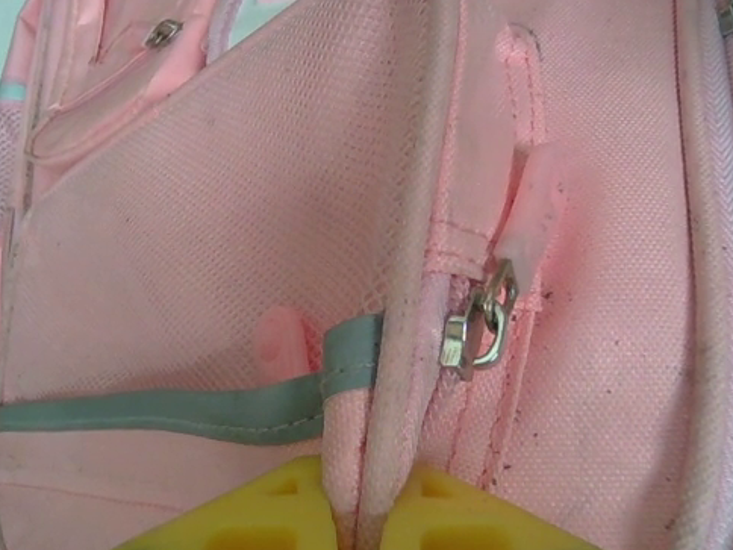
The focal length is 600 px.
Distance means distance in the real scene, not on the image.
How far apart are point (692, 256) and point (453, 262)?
0.045 meters

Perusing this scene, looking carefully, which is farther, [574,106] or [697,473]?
[574,106]

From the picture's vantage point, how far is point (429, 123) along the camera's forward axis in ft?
0.283

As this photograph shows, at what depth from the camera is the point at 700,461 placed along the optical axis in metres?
0.089

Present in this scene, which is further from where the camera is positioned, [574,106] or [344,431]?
[574,106]

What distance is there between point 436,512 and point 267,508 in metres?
0.021

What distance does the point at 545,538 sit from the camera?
6.9cm

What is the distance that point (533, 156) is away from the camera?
10.8 centimetres

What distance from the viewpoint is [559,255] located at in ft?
0.341

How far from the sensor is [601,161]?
0.357 feet

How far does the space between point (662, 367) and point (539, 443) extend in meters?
0.023

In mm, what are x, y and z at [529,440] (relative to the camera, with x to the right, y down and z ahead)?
(25, 26, 94)

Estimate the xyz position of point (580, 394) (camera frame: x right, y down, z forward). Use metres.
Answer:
(0.034, 0.019, 0.096)

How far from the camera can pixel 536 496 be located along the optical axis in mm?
93

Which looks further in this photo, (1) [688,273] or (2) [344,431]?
(1) [688,273]

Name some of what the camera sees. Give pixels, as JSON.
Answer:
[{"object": "grey reflective strip", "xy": [171, 411]}, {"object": "large soft pink fabric backpack", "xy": [202, 225]}]

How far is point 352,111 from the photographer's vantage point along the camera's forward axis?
10.3 cm
